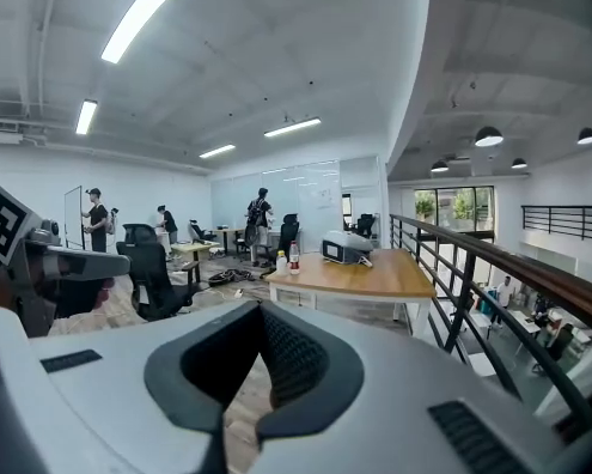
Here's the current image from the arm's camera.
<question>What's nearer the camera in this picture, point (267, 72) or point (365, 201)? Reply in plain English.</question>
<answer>Should be point (267, 72).</answer>
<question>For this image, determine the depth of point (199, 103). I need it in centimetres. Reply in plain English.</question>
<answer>Point (199, 103) sits about 300 cm away.</answer>
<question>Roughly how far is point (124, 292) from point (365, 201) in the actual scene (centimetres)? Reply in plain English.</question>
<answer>They're about 723 cm apart.</answer>
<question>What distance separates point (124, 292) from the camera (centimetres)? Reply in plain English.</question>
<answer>Estimated at 216 cm.</answer>
